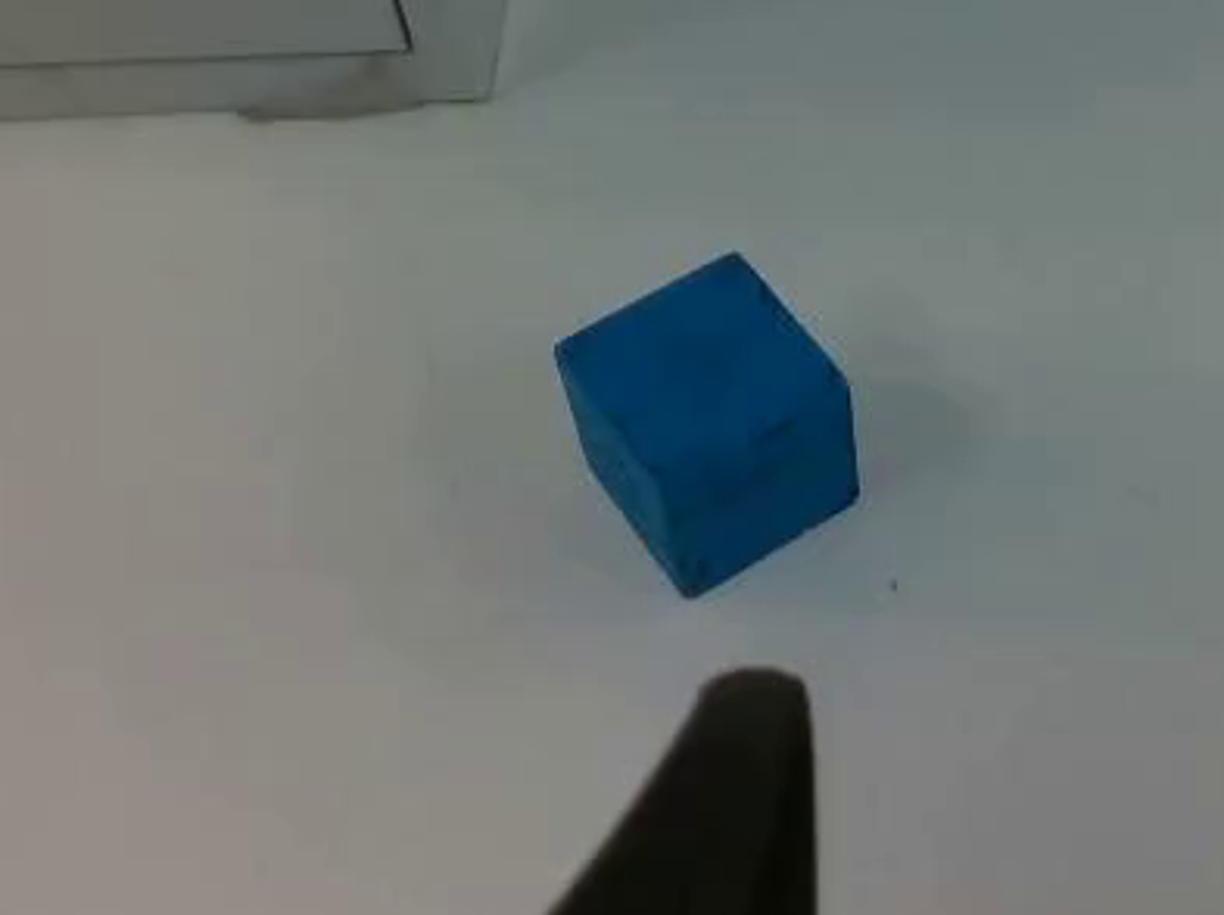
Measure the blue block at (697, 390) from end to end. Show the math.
Actual size ≈ 6.7 cm
Edge pixels: (642, 298), (789, 540)
Apparent size = √((789 − 642)² + (540 − 298)²) = 283 px
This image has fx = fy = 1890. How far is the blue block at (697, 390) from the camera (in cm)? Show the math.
Depth = focal length × actual size / apparent size = 1890 × 6.7 / 283 = 44.7 cm
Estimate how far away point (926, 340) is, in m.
0.490
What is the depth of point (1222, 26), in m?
0.561
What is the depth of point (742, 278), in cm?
44.1
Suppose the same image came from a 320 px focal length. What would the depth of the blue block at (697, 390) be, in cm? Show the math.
Depth = focal length × actual size / apparent size = 320 × 6.7 / 283 = 7.6 cm
